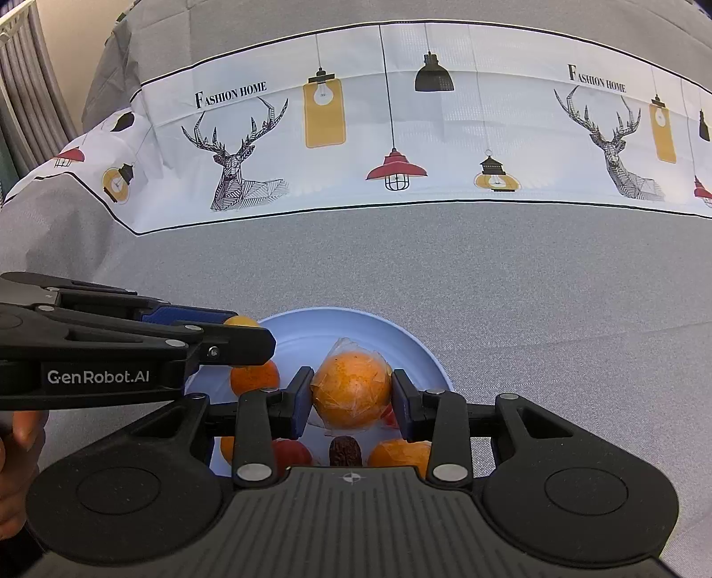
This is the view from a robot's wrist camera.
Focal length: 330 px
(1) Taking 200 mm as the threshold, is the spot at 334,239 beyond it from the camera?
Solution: Yes
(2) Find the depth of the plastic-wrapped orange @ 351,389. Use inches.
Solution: 5.0 in
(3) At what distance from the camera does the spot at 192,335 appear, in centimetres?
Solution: 12.0 cm
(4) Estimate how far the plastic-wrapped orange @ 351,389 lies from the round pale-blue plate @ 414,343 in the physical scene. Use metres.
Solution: 0.116 m
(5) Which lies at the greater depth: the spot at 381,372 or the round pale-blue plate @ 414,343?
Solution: The round pale-blue plate @ 414,343
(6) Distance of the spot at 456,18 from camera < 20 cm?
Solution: No
